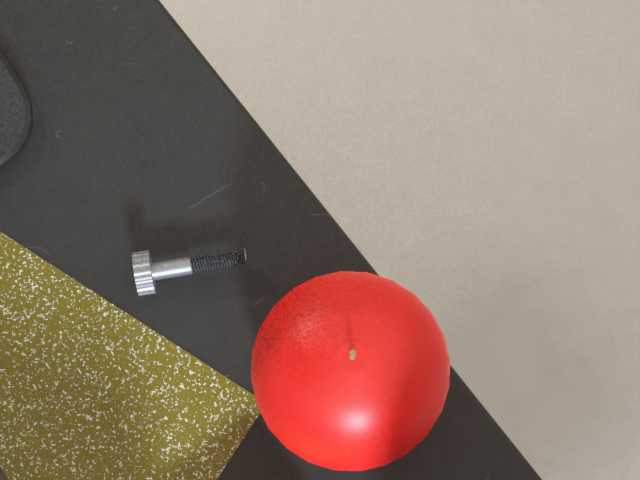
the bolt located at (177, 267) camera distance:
68.9 cm
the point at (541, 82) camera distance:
161.6 cm
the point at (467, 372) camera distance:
155.0 cm
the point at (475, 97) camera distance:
161.2 cm
